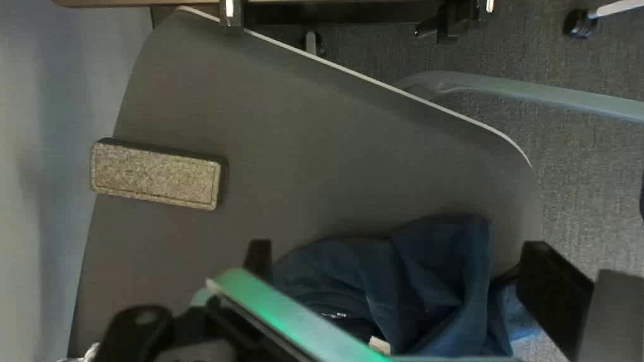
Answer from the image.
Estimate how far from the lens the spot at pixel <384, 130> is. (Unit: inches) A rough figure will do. 18 inches
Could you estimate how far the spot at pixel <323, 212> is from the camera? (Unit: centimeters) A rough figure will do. 48 centimeters
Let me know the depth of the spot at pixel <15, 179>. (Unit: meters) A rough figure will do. 0.56 meters
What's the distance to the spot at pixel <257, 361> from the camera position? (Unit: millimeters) 95 millimeters
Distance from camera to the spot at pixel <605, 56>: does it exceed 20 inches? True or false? true
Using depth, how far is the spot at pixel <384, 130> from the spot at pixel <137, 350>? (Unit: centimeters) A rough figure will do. 40 centimeters
